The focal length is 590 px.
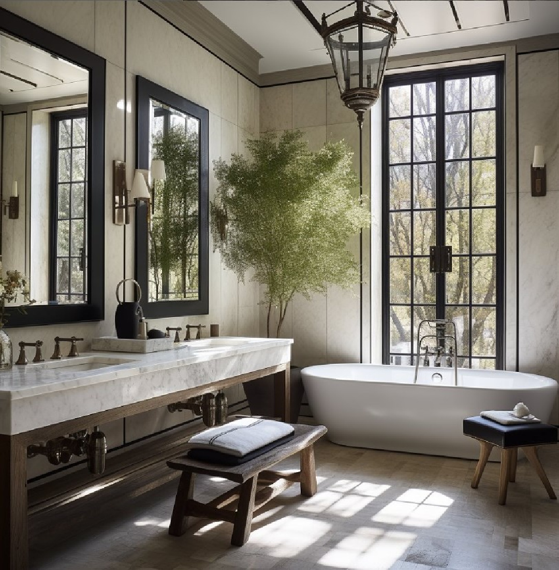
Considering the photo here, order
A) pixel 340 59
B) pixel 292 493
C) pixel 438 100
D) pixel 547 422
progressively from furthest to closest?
pixel 438 100 → pixel 547 422 → pixel 292 493 → pixel 340 59

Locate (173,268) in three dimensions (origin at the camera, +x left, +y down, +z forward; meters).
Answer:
(0.71, -0.11, 3.95)

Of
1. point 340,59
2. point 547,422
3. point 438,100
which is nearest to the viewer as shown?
point 340,59

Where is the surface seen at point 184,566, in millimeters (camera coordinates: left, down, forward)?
(380, 1119, 2350)

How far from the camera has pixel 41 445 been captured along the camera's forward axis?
96.6 inches

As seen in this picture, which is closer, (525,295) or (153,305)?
(153,305)

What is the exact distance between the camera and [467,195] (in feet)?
16.3

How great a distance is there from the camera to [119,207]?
343 centimetres

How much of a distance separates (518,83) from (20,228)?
12.7 ft

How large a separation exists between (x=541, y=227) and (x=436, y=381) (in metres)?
1.45

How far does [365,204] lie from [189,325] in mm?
1855

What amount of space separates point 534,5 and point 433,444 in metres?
3.58

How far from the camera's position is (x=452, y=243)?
500cm

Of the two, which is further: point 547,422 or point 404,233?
point 404,233

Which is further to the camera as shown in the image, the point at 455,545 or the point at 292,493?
the point at 292,493

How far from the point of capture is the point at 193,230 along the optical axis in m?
4.17

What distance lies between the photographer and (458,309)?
4965mm

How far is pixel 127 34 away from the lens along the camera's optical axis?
140 inches

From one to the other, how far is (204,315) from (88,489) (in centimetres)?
196

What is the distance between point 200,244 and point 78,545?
7.37ft

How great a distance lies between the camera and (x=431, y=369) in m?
4.70

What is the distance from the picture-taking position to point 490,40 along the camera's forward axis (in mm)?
4676

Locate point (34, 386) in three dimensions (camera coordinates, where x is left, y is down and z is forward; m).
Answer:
(0.82, 0.34, 1.97)
